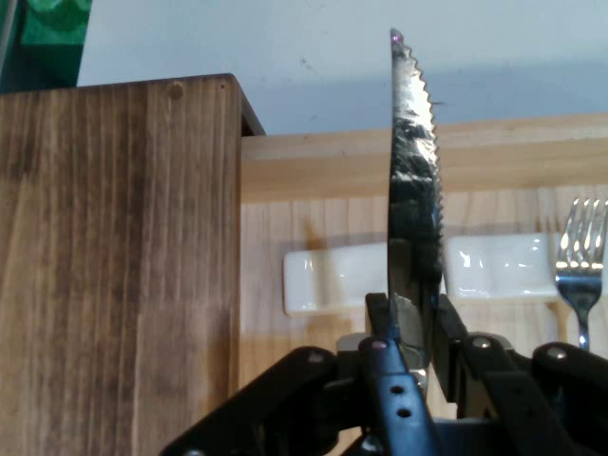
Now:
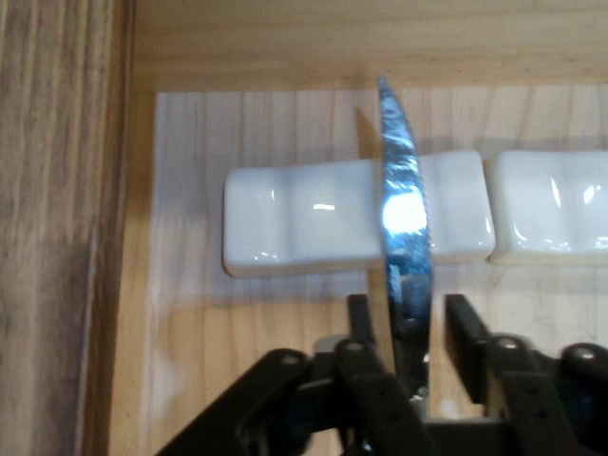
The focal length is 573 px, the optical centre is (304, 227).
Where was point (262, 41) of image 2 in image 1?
[304, 182]
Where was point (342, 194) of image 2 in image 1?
[355, 265]
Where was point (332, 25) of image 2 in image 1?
[342, 174]
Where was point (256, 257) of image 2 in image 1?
[304, 306]
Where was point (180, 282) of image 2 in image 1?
[258, 322]
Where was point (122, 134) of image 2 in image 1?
[239, 253]
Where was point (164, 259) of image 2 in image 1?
[248, 308]
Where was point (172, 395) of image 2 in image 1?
hidden
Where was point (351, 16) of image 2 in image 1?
[353, 171]
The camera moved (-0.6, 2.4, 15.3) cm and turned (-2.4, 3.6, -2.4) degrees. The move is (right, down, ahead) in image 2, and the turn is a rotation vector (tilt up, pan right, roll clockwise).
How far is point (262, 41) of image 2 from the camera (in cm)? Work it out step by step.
Match in image 1: (304, 182)
Lens distortion: small
With the camera's turn undone = (304, 182) rotated by (2.4, -3.6, 2.4) degrees = (270, 157)
Shift in y = 157 - 41 = 116 px
Pixels from centre = 157 - 227 = -70 px
Depth = (focal length * move down - pixels from centre * move ahead) / shift = (573 * 2.4 - (-70) * 15.3) / 116 = (1375.2 - (-1071)) / 116 = 2446.2 / 116 = 21.1 cm
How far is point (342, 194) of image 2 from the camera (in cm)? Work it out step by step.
Match in image 1: (355, 265)
Lens distortion: small
With the camera's turn undone = (355, 265) rotated by (2.4, -3.6, 2.4) degrees = (318, 242)
Shift in y = 242 - 194 = 48 px
Pixels from centre = 242 - 227 = 15 px
Depth = (focal length * move down - pixels from centre * move ahead) / shift = (573 * 2.4 - 15 * 15.3) / 48 = (1375.2 - 229.5) / 48 = 1145.7 / 48 = 23.9 cm
